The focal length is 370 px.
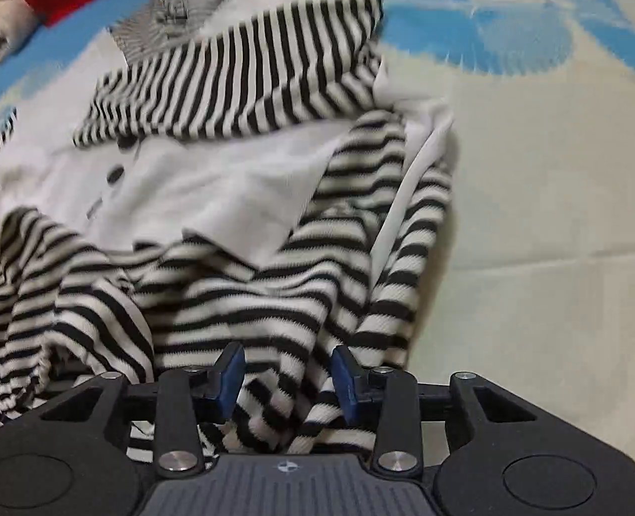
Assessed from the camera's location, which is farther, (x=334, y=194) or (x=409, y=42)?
(x=409, y=42)

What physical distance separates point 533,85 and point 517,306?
19.2cm

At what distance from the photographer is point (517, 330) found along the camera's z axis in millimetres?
189

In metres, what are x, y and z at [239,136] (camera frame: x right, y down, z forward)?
(-0.054, -0.086, 0.247)

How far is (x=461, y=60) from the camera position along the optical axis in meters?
0.270

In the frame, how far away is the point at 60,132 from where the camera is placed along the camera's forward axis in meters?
0.305

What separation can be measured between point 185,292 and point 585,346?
23.4 cm

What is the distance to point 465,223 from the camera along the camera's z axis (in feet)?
0.717

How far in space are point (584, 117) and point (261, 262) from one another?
0.918ft

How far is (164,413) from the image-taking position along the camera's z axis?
0.069m

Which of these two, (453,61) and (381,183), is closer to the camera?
(381,183)

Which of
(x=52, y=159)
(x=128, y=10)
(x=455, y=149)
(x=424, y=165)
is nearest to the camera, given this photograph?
(x=424, y=165)

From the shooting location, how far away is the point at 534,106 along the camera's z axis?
0.790 ft

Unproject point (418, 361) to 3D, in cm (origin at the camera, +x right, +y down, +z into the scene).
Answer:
(5.6, 5.6, 19.2)

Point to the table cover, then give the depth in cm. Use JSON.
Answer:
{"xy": [566, 181], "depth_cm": 21.5}

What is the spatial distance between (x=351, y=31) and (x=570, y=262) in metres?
0.245

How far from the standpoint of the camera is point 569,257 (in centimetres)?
19.7

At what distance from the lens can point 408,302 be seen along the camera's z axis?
16.9 centimetres
